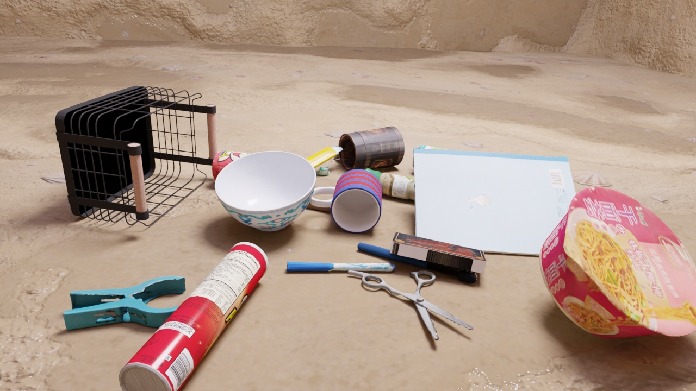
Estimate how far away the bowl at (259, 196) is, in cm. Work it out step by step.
Edge pixels: (214, 188), (315, 188)
Real size parallel to the image plane ≈ 14.8 cm
Size in the image = 315 - 214 = 101 px
Focal length ≈ 500 px
Depth = focal length * real size / size in the image = 500 * 14.8 / 101 = 73.3 cm
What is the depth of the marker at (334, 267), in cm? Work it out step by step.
Edge pixels: (287, 266), (395, 266)
Real size parallel to the image plane ≈ 14.1 cm
Size in the image = 395 - 287 = 108 px
Depth = focal length * real size / size in the image = 500 * 14.1 / 108 = 65.3 cm
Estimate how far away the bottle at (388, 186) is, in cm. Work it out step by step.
Edge pixels: (365, 170), (414, 180)
Real size parallel to the image plane ≈ 8.7 cm
Size in the image = sqrt((414 - 365)^2 + (180 - 170)^2) = 50 px
Depth = focal length * real size / size in the image = 500 * 8.7 / 50 = 87.0 cm
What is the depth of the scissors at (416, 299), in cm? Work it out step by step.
Edge pixels: (348, 271), (472, 328)
Real size parallel to the image plane ≈ 16.3 cm
Size in the image = sqrt((472 - 348)^2 + (328 - 271)^2) = 136 px
Depth = focal length * real size / size in the image = 500 * 16.3 / 136 = 59.9 cm
